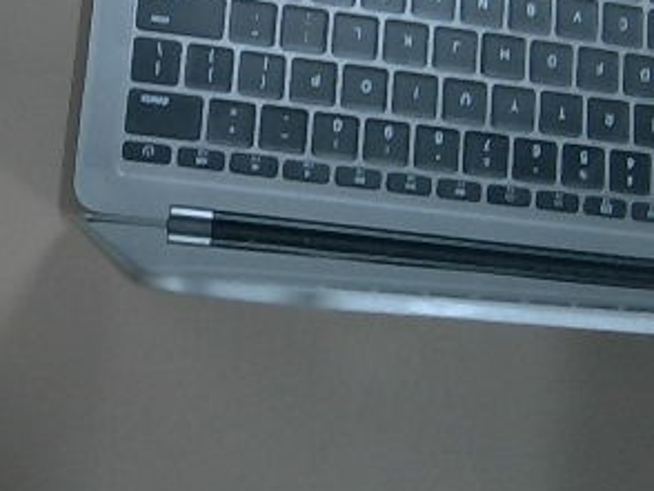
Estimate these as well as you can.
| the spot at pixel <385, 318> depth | 15.0in |
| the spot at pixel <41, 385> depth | 13.5in |
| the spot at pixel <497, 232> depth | 15.3in |
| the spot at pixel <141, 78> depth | 13.8in |
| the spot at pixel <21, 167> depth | 13.6in |
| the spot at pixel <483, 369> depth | 15.4in |
